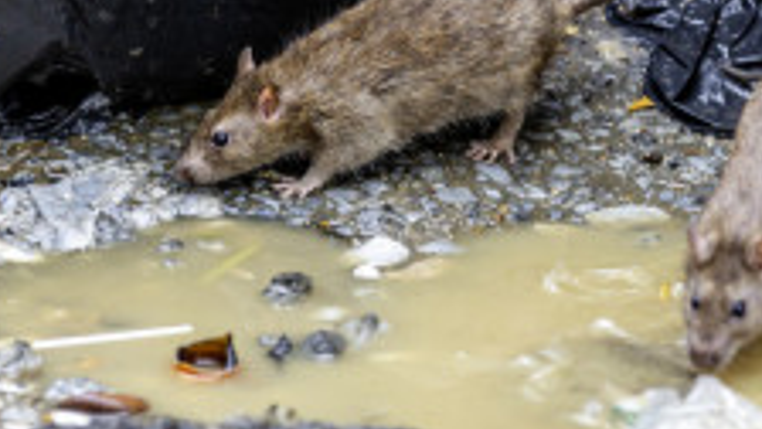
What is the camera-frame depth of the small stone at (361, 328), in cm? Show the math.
Edges: (344, 339), (384, 319)
Real size across the line of sight: about 8.8 cm
Apparent size = sqrt((384 - 344)^2 + (339 - 319)^2) = 45 px
Focal length: about 2000 px
Distance from the camera = focal length * real size / apparent size = 2000 * 8.8 / 45 = 391.1 cm
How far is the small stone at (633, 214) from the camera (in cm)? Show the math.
Edges: (585, 217), (671, 218)
Real size across the line of sight: about 19.6 cm
Apparent size = sqrt((671 - 585)^2 + (218 - 217)^2) = 86 px
Distance from the camera = focal length * real size / apparent size = 2000 * 19.6 / 86 = 455.8 cm
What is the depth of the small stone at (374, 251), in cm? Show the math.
Edges: (347, 258), (410, 249)
Real size across the line of sight: about 14.0 cm
Apparent size = sqrt((410 - 347)^2 + (258 - 249)^2) = 64 px
Distance from the camera = focal length * real size / apparent size = 2000 * 14.0 / 64 = 437.5 cm
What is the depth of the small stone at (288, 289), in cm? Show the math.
Edges: (261, 292), (314, 283)
Real size across the line of sight: about 11.1 cm
Apparent size = sqrt((314 - 261)^2 + (292 - 283)^2) = 54 px
Distance from the camera = focal length * real size / apparent size = 2000 * 11.1 / 54 = 411.1 cm
